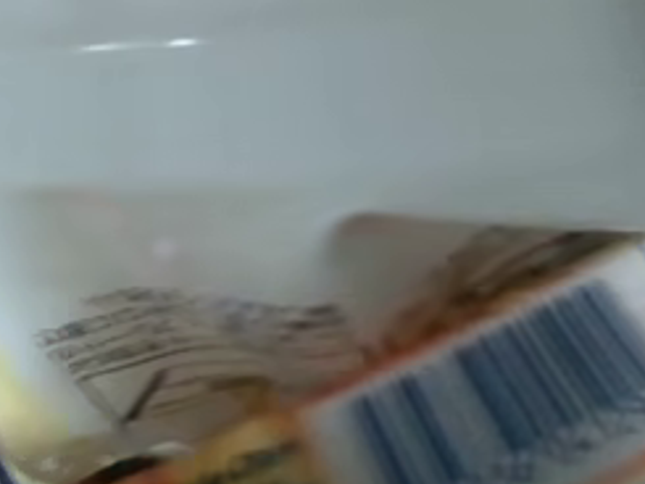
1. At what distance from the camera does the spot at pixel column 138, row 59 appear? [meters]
0.064 m
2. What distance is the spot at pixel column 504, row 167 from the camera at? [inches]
2.7 in
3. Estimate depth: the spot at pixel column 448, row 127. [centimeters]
6.7 cm
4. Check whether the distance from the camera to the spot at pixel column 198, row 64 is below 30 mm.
Nope
